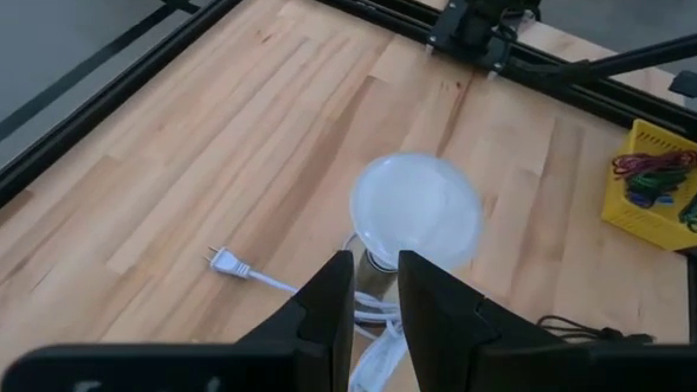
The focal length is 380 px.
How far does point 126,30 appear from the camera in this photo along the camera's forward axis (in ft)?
5.931

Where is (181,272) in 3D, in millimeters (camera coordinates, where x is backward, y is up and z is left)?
(-385, -78, 170)

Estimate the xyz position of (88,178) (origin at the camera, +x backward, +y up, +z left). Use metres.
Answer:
(-0.426, 0.020, 0.295)

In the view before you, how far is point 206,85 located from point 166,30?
5.336ft

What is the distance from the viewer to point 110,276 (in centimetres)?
37.4

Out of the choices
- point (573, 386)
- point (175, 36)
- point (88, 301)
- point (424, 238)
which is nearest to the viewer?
point (573, 386)

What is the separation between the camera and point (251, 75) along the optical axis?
543 mm

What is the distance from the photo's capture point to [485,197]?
19.13 inches

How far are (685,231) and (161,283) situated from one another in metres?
0.574

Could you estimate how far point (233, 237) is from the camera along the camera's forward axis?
41.3 cm

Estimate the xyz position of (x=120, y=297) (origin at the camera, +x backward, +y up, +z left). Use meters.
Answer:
(-0.364, -0.099, 0.222)

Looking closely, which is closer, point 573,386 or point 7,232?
point 573,386

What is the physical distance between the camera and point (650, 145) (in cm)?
52.3

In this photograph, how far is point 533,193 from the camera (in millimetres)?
499

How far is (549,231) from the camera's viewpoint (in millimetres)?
471

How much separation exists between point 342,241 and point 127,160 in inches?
10.63

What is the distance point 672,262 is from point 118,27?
219.4cm

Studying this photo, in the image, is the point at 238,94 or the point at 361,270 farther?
the point at 238,94

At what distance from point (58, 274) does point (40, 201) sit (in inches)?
3.61

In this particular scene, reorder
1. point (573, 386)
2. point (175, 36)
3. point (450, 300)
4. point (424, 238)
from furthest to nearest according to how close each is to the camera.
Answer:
point (175, 36) → point (424, 238) → point (450, 300) → point (573, 386)

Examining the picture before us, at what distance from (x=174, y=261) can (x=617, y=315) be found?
0.485 metres

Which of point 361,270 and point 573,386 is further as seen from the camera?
point 361,270

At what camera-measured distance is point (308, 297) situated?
0.075 meters
